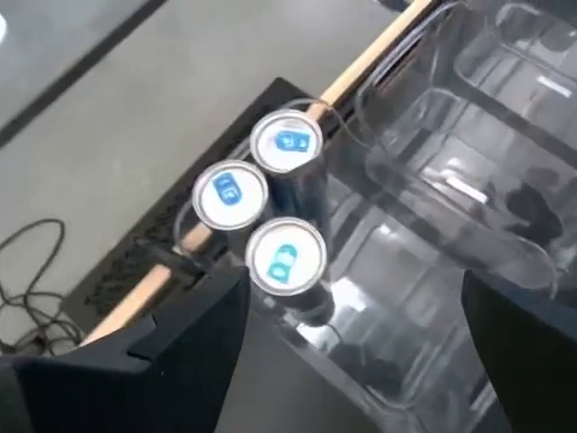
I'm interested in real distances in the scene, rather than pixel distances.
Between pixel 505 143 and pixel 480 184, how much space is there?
0.197ft

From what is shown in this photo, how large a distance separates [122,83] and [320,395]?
1555mm

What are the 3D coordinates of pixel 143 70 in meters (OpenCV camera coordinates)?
(-0.567, -0.576, 1.588)

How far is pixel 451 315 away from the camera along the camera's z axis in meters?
0.358

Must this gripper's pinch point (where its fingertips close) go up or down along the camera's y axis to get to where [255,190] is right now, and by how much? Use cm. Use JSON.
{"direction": "up", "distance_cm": 3.8}

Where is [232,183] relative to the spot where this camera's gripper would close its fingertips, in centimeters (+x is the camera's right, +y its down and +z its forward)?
(-5.8, -4.3, 16.9)

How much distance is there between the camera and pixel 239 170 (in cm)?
28.1

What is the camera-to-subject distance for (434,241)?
38.5 cm

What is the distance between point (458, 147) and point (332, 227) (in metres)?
0.168

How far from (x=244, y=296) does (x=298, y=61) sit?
1.534 m

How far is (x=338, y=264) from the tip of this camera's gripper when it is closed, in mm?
286

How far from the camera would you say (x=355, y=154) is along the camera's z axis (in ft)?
1.416

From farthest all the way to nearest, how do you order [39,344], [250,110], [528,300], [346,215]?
[39,344] → [250,110] → [346,215] → [528,300]

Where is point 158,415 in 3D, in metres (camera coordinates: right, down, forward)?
(-0.020, 0.030, 0.061)

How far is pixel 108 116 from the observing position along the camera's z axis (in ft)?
5.025

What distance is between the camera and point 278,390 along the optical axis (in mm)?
359

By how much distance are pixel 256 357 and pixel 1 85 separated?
1.814 meters

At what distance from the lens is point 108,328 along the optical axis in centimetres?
39.0

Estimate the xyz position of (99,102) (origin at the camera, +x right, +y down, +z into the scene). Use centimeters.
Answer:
(-72.4, -43.7, 156.0)

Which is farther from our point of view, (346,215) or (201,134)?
(201,134)

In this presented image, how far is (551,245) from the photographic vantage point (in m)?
0.366

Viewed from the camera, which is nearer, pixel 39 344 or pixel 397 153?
pixel 397 153

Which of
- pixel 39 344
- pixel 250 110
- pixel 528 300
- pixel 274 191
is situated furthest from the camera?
pixel 39 344

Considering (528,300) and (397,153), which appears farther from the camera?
(397,153)

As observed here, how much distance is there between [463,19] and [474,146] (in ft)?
0.570

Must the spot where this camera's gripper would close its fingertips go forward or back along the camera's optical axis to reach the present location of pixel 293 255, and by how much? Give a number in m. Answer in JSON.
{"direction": "forward", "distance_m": 0.147}

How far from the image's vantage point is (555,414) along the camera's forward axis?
66 millimetres
